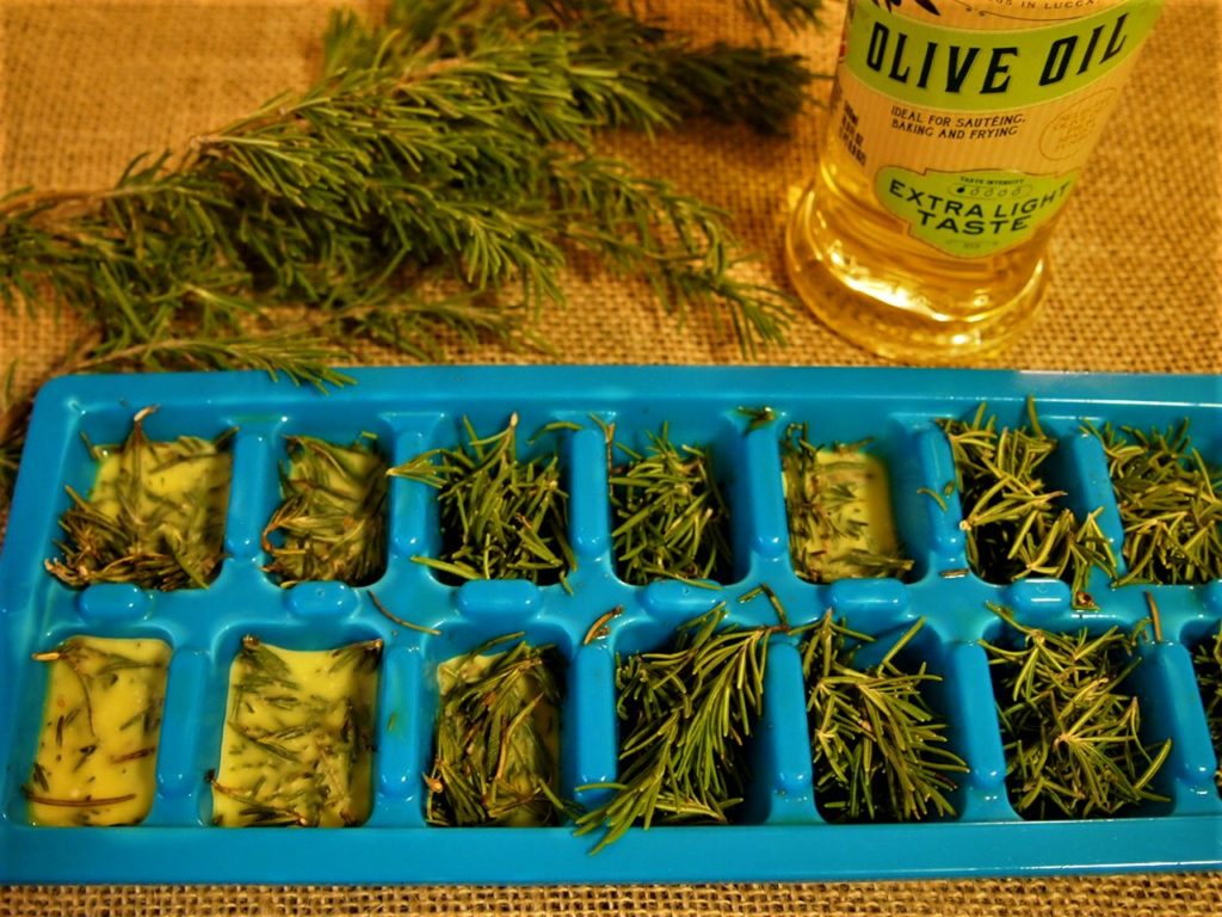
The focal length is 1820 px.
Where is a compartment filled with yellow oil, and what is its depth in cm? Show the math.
Position in the image: (298, 736)
Endpoints: (264, 824), (329, 651)
Size in the image = √((329 − 264)² + (824 − 651)²) = 185 px
Real size ≈ 3.6 cm
Depth = focal length × real size ÷ size in the image = 1820 × 3.6 ÷ 185 = 35.4 cm
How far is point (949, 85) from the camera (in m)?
0.342
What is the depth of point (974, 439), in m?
0.377
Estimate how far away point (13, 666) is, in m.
0.351
